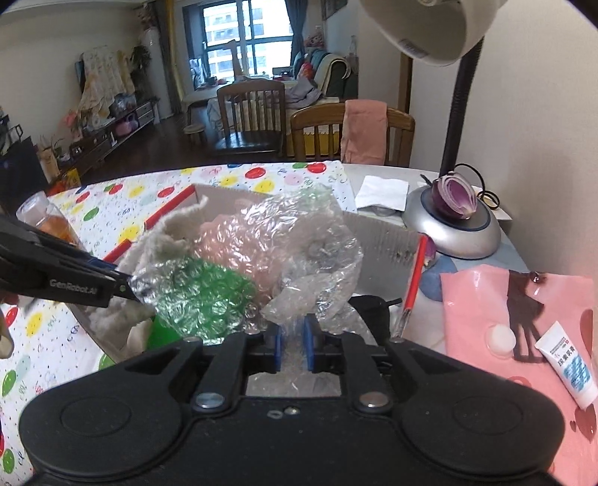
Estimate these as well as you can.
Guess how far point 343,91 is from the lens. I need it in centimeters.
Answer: 170.2 centimetres
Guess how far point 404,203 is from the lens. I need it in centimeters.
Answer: 43.6 centimetres
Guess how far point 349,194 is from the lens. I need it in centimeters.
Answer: 47.6 centimetres
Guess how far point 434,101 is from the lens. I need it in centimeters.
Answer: 67.4 centimetres
